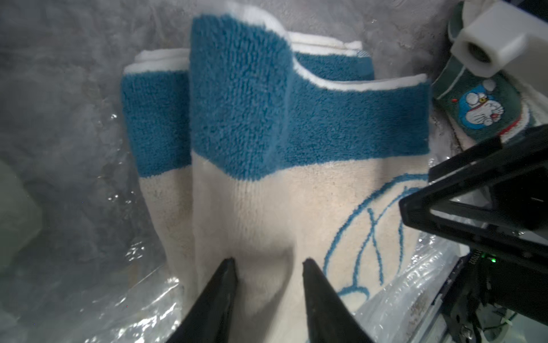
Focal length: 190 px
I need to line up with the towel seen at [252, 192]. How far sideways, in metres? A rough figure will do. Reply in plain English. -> Something like 0.01 m left.
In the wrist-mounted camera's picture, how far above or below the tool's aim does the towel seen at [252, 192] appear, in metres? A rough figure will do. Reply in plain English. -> Roughly 0.04 m up.
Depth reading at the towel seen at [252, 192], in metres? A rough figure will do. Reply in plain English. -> Its depth is about 0.09 m.
